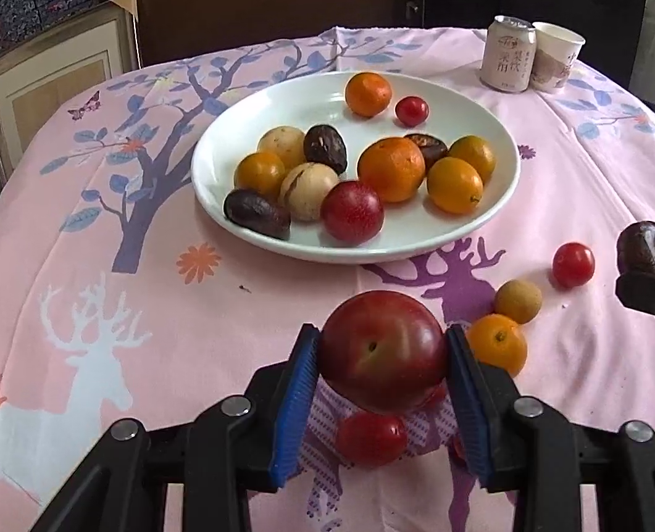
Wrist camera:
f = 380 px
Query: Is the drink can at pixel x=507, y=54 less than 800 mm from the camera? Reply YES or NO.
Result: YES.
Query: The longan at pixel x=517, y=302 to the large red plum at pixel x=383, y=360, how far? (Unit: millimeters) Reply in plain English.
Result: Measured in 3D, the distance from the longan at pixel x=517, y=302 to the large red plum at pixel x=383, y=360 is 125 mm.
Query: What is the distance between the camera and the large red plum at pixel x=383, y=360? (Unit: millimeters) Reply in plain English.
Result: Relative to the camera, the large red plum at pixel x=383, y=360 sits at a depth of 104 mm.
Query: Tell which is farther away: the white plate at pixel x=287, y=101 or point x=153, y=203. Reply in plain English.
Result: Of the white plate at pixel x=287, y=101 and point x=153, y=203, the camera is farther from the white plate at pixel x=287, y=101.
Query: Please compute the straight-line distance between the paper cup at pixel x=556, y=55 and the white plate at pixel x=287, y=101. (Unit: millimeters) Reply in plain English.
Result: The paper cup at pixel x=556, y=55 and the white plate at pixel x=287, y=101 sit about 331 mm from each other.
